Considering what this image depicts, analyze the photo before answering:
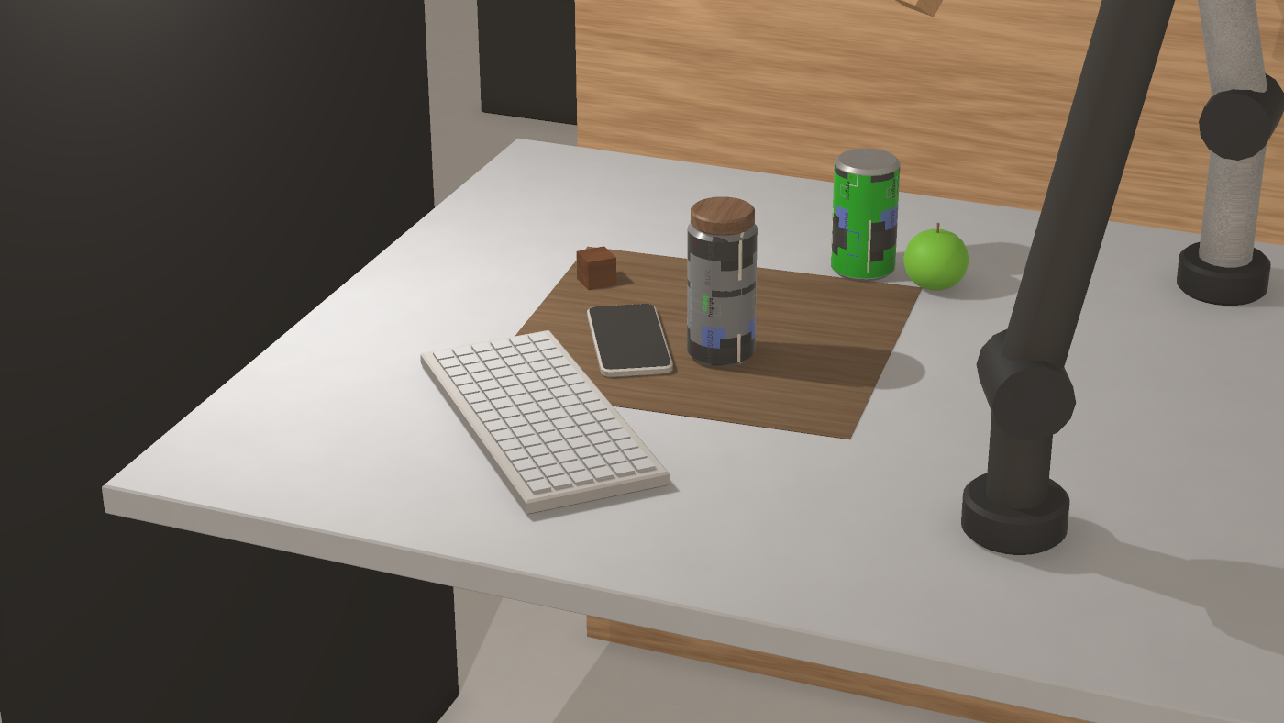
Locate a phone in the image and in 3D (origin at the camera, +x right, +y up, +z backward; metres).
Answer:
[629,340], at (-0.012, 0.020, -2.200)

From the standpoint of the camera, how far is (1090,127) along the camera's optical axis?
5.646 feet

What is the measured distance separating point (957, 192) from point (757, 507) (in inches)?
36.27

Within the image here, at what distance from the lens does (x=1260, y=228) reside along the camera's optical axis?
2.63 metres

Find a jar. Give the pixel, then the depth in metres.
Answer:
[722,282], 2.121 metres

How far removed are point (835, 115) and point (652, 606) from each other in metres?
1.09

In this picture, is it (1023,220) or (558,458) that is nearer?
(558,458)

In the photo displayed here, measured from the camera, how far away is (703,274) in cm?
212.4

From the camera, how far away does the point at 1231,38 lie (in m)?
2.18

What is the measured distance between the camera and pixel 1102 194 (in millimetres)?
1742

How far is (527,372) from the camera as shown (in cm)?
212.5

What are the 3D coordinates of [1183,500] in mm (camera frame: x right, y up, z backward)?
(458, -118, -1944)

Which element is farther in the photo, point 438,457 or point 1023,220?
point 1023,220

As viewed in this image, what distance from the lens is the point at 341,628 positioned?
2.75 meters

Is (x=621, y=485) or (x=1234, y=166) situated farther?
(x=1234, y=166)

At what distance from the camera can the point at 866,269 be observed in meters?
2.33

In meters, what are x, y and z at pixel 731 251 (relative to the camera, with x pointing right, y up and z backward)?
(0.082, 0.101, -2.108)

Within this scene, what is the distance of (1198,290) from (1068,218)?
0.58m

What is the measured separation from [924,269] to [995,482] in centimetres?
46.2
